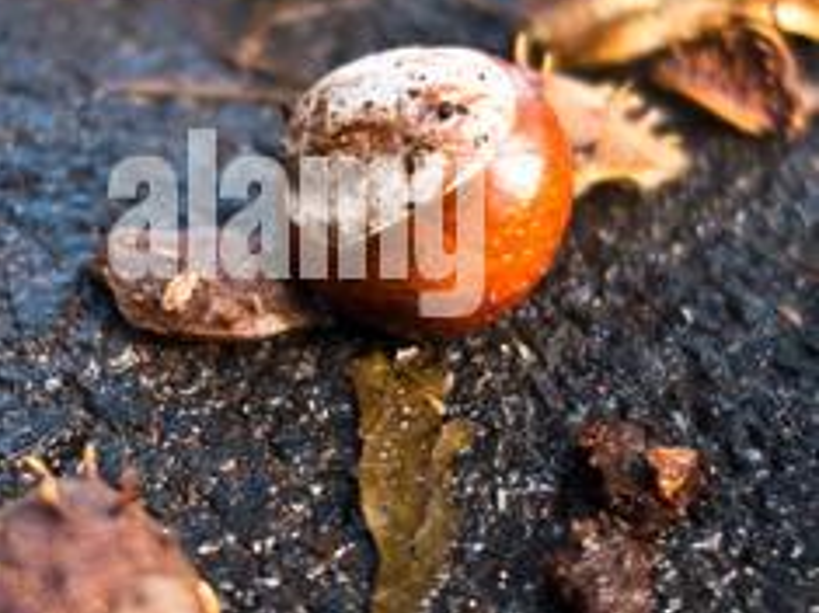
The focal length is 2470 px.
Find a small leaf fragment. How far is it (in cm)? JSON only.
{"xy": [406, 485], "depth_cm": 28.2}
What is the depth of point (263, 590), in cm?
27.2
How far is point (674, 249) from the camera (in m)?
0.317
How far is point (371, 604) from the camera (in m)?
0.271
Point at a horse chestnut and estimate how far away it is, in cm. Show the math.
Location: (426, 189)
Edges: (360, 318), (496, 60)
Size in pixels = sqrt((496 - 360)^2 + (318 - 60)^2) = 292 px
Physical size ≈ 3.3 cm
Depth = focal length * physical size / size in pixels = 2470 * 3.3 / 292 = 27.9 cm
